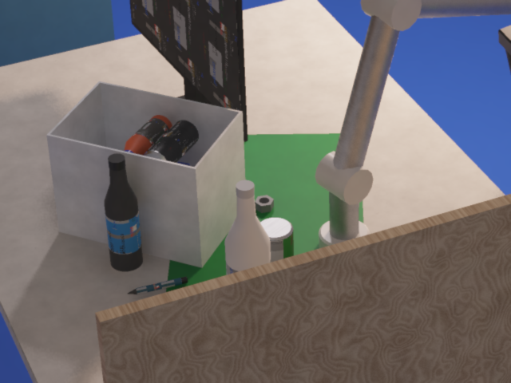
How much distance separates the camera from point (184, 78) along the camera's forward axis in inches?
125.94

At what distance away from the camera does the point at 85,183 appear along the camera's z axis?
2.89m

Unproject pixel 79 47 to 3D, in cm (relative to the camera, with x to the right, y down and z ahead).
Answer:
(-48.5, -39.7, 434.7)

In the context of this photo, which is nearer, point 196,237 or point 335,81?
point 196,237

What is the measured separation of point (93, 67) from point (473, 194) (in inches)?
36.87

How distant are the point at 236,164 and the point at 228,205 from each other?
3.06 inches

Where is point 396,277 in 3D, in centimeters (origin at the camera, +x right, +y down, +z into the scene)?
(18.8, 11.4, 210.4)

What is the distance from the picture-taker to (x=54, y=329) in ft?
9.05

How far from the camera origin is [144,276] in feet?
9.43

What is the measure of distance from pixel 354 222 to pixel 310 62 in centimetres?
69.5

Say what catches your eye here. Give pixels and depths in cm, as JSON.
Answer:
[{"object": "marker", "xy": [159, 286], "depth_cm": 283.3}, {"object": "bottle", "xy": [122, 219], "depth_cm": 281.8}]

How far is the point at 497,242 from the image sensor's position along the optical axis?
214.5 cm

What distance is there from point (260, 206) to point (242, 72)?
0.27 metres

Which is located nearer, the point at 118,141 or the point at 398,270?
the point at 398,270

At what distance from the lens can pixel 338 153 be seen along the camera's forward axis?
280.4cm

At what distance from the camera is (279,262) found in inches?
79.84

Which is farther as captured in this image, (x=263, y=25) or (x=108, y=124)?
(x=263, y=25)

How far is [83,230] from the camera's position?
116.68 inches
